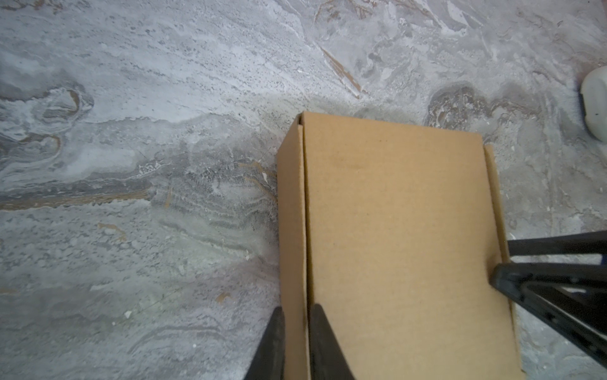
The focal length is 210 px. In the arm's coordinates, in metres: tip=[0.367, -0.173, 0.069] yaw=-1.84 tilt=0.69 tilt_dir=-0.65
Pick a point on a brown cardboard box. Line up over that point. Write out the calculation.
Brown cardboard box: at (390, 227)
Spot straight below the gripper: (270, 288)
Offset right in the picture ≈ 0.058 m
Offset up in the picture ≈ 0.038 m
Picture right, in the arm's axes = (cos(yaw), sin(yaw)) = (cos(-1.84), sin(-1.84)) = (-0.266, -0.964)
Picture up, in the arm's axes = (-sin(yaw), cos(yaw)) = (0.964, -0.266)
Move = offset right × picture right + offset up × picture up = 0.058 × (-0.266, -0.964) + 0.038 × (0.964, -0.266) = (0.021, -0.066) m
Goal = tip + move = (0.367, -0.173) + (0.021, -0.066) = (0.388, -0.239) m
Length of the move = √(0.021² + (-0.066)²) = 0.069 m
Lined up to begin with (within 0.02 m)? 0.069 ≥ 0.02, so no
